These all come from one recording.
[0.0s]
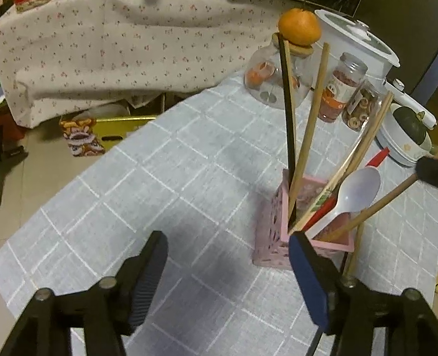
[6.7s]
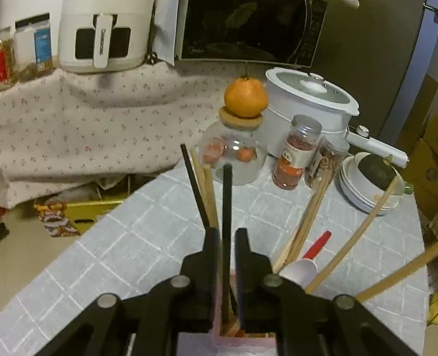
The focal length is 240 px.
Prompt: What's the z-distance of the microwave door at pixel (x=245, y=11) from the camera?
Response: Roughly 463 mm from the viewpoint.

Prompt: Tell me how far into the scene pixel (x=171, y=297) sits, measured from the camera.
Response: 67 mm, roughly.

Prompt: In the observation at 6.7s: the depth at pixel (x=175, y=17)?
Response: Approximately 432 mm.

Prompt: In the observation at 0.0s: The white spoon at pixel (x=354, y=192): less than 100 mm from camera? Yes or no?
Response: No

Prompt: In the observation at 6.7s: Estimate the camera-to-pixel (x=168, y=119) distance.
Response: 614 mm or so.

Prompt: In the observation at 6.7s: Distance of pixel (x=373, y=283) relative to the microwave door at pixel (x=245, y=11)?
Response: roughly 639 mm

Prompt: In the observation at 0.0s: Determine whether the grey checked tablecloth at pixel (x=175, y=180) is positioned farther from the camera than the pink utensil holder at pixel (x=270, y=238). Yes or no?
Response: Yes

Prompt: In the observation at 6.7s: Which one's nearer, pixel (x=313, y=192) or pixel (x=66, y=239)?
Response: Closer: pixel (x=313, y=192)

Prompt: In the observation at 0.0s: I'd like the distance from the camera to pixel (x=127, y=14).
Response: About 409 mm from the camera.

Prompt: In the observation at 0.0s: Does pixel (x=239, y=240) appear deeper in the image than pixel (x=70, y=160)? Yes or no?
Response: No

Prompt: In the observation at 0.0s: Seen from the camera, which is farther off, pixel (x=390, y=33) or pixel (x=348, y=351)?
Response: Pixel (x=390, y=33) is farther.

